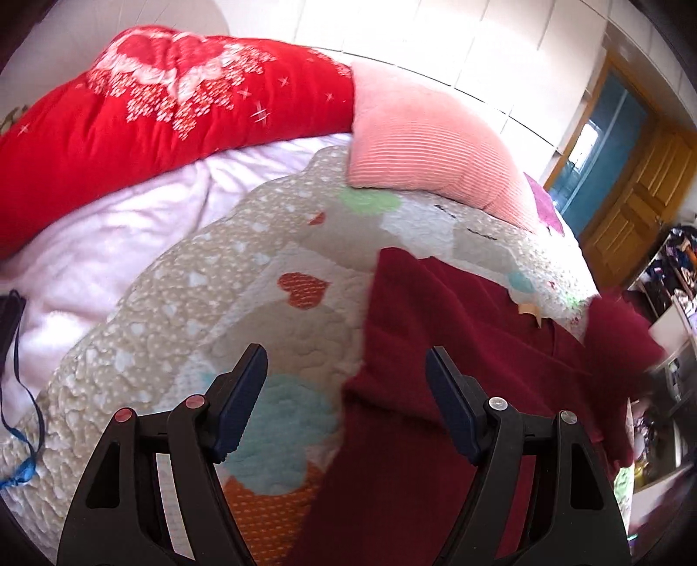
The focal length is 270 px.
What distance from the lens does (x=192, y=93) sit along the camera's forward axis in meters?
0.239

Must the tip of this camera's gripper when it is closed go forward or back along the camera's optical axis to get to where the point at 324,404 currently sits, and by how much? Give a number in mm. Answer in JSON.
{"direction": "forward", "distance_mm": 45}

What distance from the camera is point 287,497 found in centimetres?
12.4

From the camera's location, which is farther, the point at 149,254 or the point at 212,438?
the point at 149,254

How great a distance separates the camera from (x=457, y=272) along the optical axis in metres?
0.282

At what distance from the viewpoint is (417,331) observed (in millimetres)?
203

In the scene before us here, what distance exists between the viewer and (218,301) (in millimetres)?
205

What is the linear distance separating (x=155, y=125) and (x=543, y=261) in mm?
655

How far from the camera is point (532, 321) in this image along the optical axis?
0.277 metres

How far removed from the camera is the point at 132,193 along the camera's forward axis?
10.46 inches

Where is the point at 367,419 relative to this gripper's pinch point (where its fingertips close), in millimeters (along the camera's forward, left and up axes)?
(27, -15, -52)

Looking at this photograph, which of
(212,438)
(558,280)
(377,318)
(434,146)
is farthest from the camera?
(558,280)

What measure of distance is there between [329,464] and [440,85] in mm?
1995

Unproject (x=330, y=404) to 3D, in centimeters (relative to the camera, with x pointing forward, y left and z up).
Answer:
(17.6, 1.0, -8.4)

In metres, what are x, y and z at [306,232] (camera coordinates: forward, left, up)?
(0.292, 0.043, 0.058)

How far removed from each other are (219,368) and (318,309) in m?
0.097

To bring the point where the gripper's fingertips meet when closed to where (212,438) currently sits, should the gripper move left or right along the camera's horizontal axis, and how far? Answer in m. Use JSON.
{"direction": "left", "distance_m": 0.037}

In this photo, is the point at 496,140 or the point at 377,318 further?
the point at 496,140

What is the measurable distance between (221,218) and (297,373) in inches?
7.30

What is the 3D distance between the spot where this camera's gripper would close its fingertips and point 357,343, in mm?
87

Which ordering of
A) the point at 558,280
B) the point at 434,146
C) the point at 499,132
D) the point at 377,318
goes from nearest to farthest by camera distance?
1. the point at 377,318
2. the point at 434,146
3. the point at 558,280
4. the point at 499,132

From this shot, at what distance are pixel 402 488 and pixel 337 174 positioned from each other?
39.9 cm

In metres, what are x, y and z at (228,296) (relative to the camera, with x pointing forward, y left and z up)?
(0.212, 0.098, -0.010)

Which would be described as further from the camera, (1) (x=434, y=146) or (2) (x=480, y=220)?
(2) (x=480, y=220)

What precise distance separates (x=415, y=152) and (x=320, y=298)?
0.853ft

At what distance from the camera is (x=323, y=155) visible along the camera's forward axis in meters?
0.412

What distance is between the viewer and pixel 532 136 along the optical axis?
132.0 centimetres
